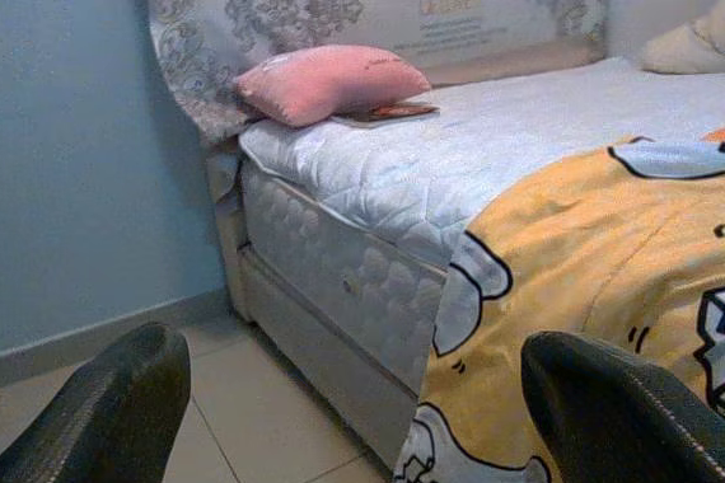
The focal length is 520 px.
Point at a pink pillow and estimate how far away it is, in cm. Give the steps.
Position in the image: (305, 85)
Opposite edges: (248, 101), (403, 61)
Size in the image = sqrt((403 - 248)**2 + (101 - 61)**2) = 160 px
Actual size ~ 34.9 cm
Depth = focal length * actual size / size in the image = 520 * 34.9 / 160 = 113.4 cm
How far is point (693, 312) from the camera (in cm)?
39.8
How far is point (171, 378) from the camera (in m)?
0.092
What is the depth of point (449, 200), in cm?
66.4
